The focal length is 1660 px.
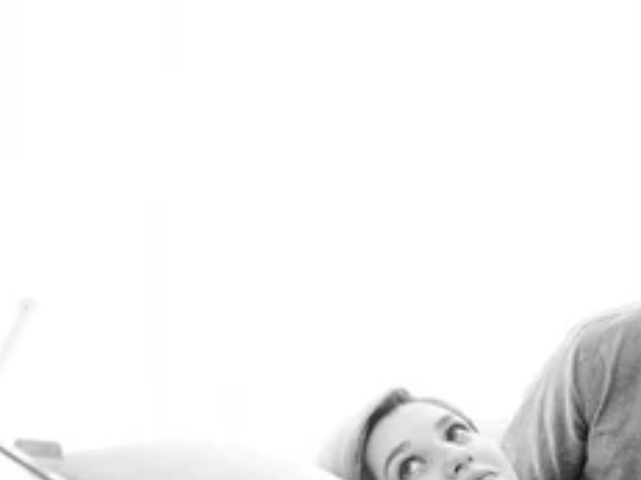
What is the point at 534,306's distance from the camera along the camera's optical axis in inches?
115

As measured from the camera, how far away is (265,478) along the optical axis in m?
1.67

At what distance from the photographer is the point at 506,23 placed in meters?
2.98

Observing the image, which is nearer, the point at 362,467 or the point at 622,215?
the point at 362,467

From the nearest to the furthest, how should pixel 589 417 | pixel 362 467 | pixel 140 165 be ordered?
pixel 362 467 < pixel 589 417 < pixel 140 165

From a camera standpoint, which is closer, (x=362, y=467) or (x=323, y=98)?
(x=362, y=467)

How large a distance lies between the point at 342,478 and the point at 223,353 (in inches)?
35.3

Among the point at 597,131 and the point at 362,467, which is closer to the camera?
the point at 362,467

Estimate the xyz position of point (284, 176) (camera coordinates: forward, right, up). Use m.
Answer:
(2.83, -0.06, 0.11)

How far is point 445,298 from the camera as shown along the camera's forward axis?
289 cm

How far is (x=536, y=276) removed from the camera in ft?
9.65

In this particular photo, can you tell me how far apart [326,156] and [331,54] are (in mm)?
179

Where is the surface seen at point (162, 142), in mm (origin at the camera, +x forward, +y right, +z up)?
(2770, -263, 161)

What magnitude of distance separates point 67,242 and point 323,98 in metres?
0.50

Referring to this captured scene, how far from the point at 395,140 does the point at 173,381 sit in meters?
0.57

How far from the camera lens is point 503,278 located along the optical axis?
2.92 m

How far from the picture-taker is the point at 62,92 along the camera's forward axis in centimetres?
273

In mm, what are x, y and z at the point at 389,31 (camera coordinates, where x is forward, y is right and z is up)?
(2905, 121, 362)

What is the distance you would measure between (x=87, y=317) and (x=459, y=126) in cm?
73

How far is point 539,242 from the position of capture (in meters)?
2.95

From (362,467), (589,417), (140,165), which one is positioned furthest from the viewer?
(140,165)

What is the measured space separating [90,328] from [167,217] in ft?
0.74

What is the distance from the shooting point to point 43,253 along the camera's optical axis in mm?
2708
